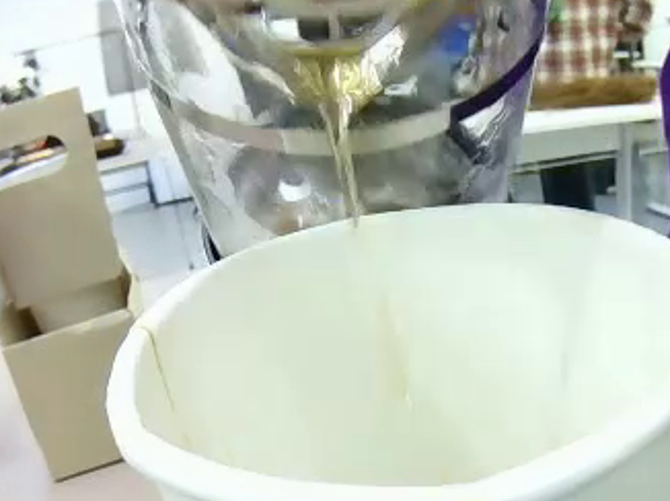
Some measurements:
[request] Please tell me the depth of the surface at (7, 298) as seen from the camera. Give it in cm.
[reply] approx. 47.8cm
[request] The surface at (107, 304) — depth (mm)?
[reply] approx. 532mm
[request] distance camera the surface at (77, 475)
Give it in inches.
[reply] approx. 17.2in
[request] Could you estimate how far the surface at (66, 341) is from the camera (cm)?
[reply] approx. 41.4cm
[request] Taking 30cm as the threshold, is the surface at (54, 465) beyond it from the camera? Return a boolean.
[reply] true
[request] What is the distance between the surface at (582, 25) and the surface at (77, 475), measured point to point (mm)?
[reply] approx. 2190mm
